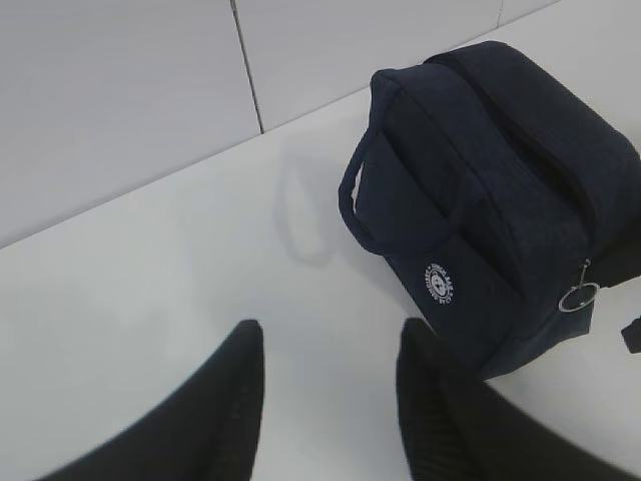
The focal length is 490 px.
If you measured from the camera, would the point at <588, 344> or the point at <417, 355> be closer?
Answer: The point at <417, 355>.
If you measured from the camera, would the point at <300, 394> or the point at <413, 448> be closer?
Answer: The point at <413, 448>.
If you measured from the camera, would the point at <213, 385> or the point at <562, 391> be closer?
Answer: The point at <213, 385>.
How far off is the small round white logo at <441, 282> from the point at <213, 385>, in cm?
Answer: 30.9 centimeters.
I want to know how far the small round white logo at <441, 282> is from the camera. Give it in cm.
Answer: 37.5 centimeters.
